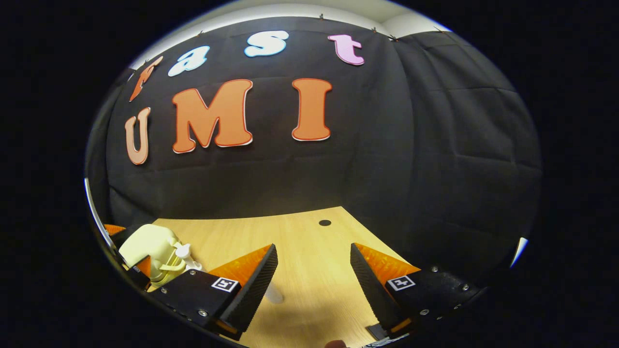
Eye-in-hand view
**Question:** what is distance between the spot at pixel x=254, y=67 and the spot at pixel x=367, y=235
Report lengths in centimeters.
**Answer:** 87.7 cm

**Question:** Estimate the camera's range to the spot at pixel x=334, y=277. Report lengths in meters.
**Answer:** 0.337 m

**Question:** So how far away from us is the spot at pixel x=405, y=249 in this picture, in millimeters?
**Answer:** 691 mm

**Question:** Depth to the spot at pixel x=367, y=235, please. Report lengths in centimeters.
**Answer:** 52.8 cm

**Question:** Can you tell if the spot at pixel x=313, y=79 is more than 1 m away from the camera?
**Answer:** no

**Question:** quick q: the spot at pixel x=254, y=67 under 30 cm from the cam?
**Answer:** no

